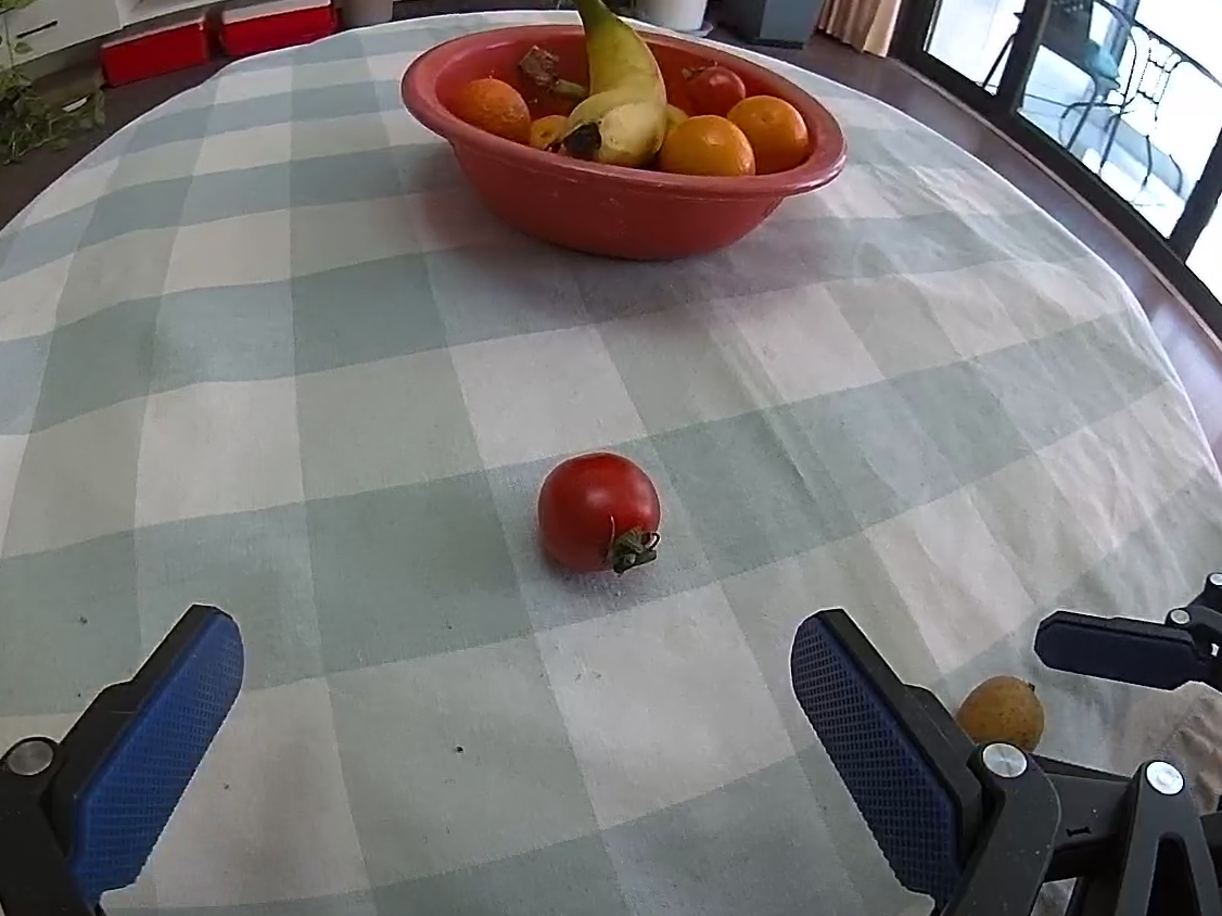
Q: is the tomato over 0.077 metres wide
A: no
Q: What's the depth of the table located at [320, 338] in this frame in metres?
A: 0.23 metres
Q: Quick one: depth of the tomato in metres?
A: 0.16 metres
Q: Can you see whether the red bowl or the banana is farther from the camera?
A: the banana
